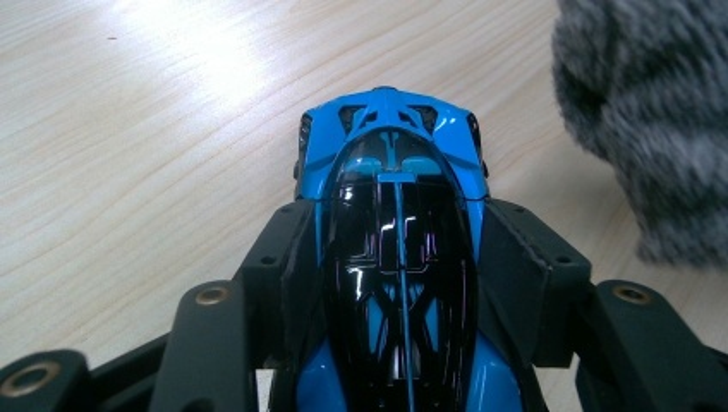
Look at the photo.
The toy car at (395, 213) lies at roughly 0.089 m from the camera.
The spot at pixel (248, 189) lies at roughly 0.151 m from the camera.
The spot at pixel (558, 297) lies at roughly 0.067 m from the camera.
